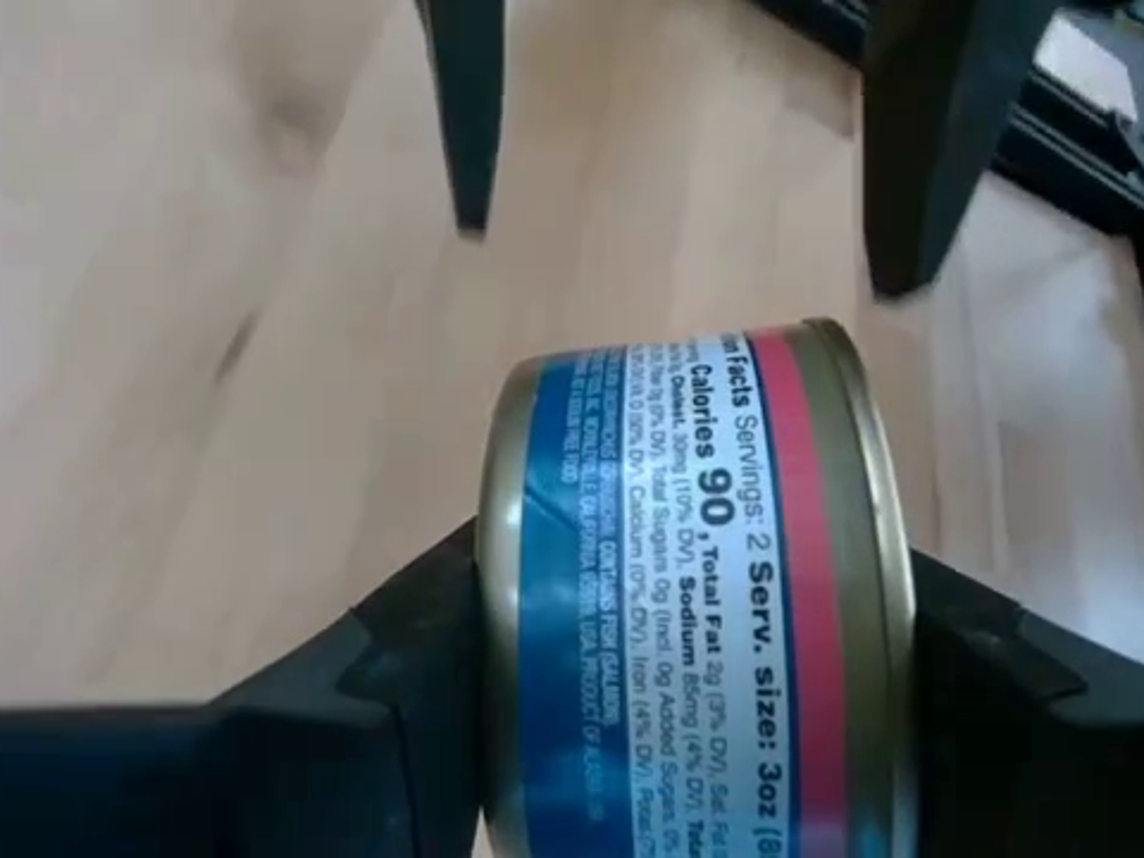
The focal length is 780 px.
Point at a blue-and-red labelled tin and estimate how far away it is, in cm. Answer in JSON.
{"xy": [699, 587], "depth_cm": 7.6}
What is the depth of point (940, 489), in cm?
34.5
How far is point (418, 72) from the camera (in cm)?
29.4
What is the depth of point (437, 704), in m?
0.070
